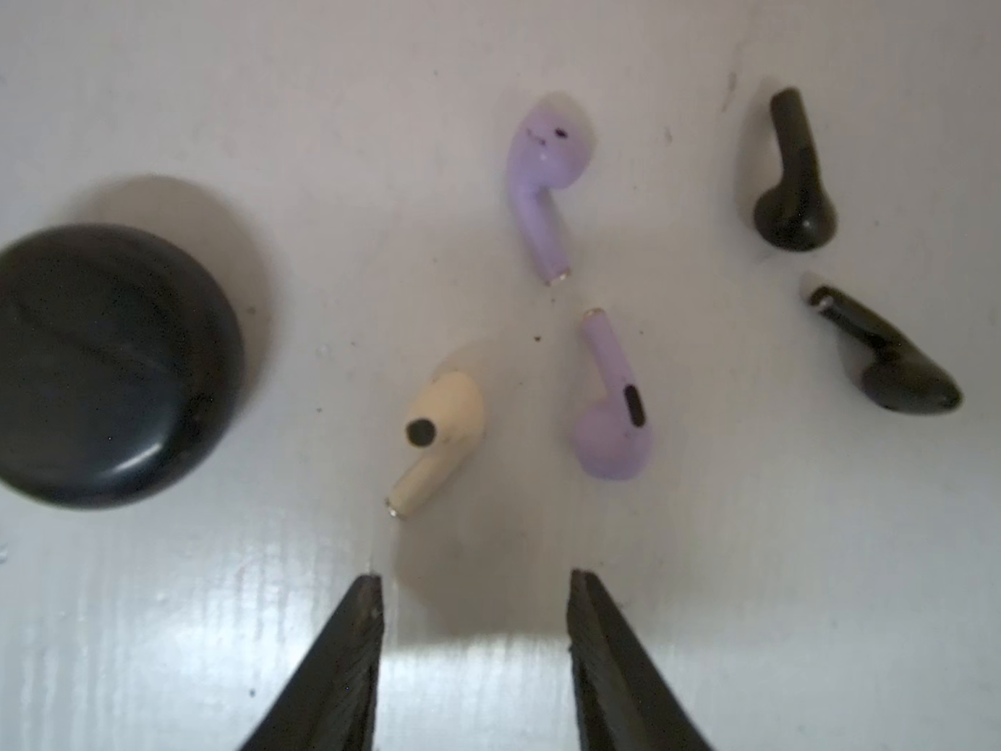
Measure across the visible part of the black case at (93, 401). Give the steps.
Real size ≈ 4.7 cm
Edge pixels: (93, 223), (93, 508)
Size in the image = 508 − 223 = 285 px
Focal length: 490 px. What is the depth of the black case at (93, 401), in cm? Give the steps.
Depth = focal length × real size ÷ size in the image = 490 × 4.7 ÷ 285 = 8.1 cm
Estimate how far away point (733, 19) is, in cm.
10.8
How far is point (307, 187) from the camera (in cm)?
10.3
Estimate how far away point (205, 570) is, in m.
0.104
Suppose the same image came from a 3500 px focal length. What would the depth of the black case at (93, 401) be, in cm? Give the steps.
Depth = focal length × real size ÷ size in the image = 3500 × 4.7 ÷ 285 = 57.7 cm
